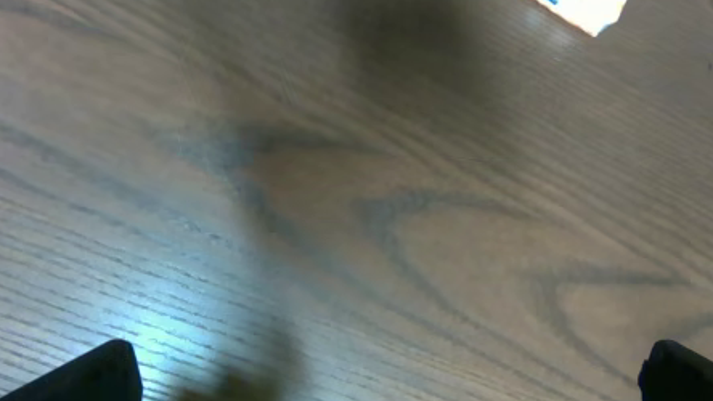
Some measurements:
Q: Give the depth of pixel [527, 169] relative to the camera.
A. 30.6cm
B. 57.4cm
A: A.
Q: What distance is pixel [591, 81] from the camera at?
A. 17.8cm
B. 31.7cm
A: B.
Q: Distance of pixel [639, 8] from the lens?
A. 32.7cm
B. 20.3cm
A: A.
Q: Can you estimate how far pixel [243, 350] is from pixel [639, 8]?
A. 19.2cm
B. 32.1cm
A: B.
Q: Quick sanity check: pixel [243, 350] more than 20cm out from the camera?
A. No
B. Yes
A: B.
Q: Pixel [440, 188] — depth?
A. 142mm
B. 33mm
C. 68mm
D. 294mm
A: D.
